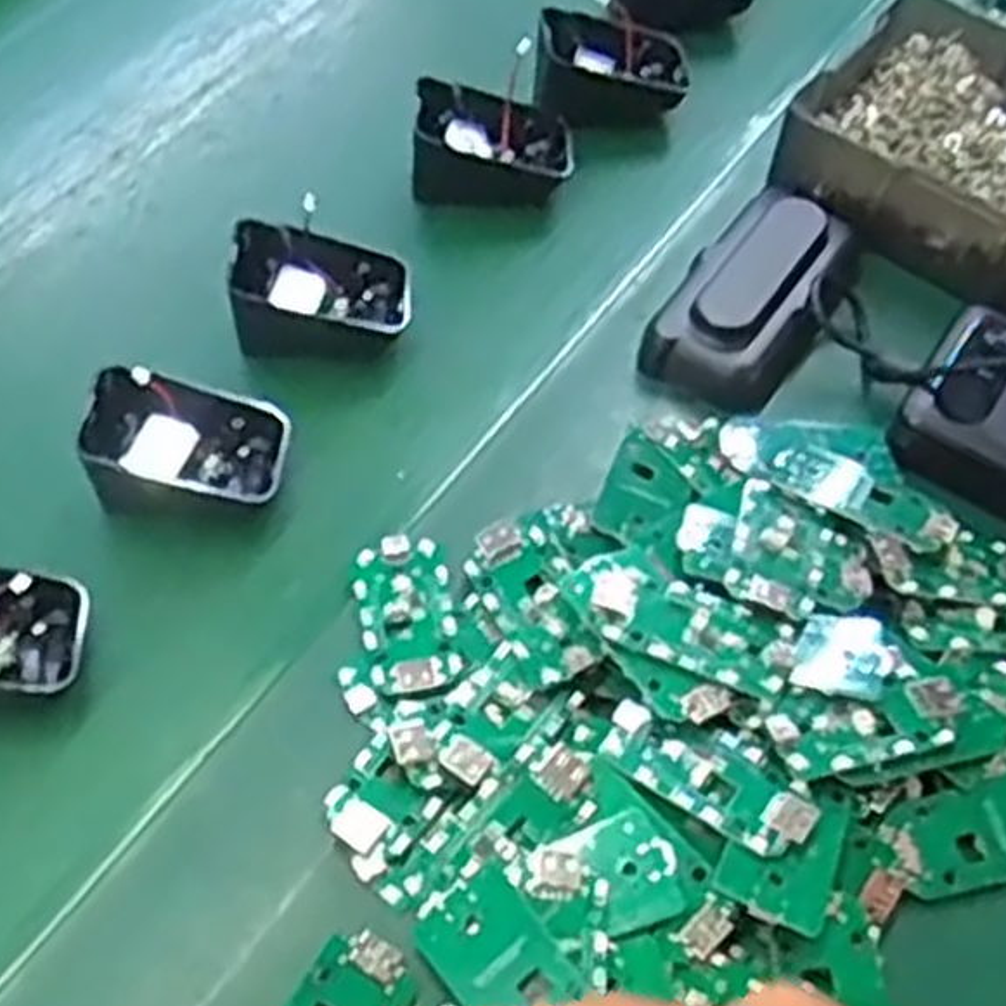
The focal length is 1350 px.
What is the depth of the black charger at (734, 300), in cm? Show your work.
Endpoints: (820, 204), (680, 397)
Physical size ~ 9.3 cm
Size in the image = sqrt((820 - 680)**2 + (397 - 204)**2) = 238 px
Distance from the camera = focal length * physical size / size in the image = 1350 * 9.3 / 238 = 52.8 cm
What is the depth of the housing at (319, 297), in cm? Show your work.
Endpoints: (227, 288), (410, 289)
Physical size ~ 7.1 cm
Size in the image = sqrt((410 - 227)**2 + (289 - 288)**2) = 183 px
Distance from the camera = focal length * physical size / size in the image = 1350 * 7.1 / 183 = 52.4 cm
